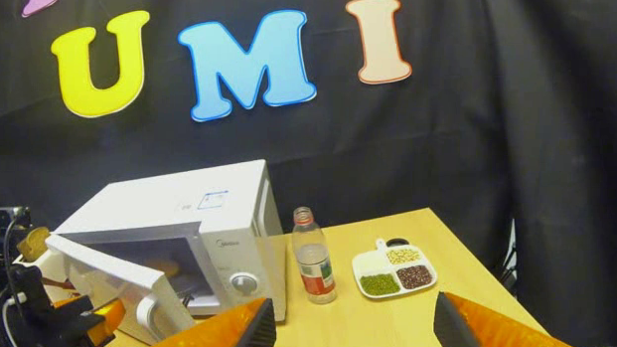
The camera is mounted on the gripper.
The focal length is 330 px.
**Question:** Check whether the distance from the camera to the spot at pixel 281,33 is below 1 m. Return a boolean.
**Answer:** true

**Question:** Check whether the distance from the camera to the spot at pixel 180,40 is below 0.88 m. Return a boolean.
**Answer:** true

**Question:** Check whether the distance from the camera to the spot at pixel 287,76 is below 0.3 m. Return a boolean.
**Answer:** false

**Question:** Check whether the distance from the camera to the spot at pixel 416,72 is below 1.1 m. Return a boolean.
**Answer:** true

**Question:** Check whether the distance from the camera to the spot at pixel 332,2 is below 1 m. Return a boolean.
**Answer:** true

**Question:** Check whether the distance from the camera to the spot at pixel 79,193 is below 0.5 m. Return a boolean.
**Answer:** false

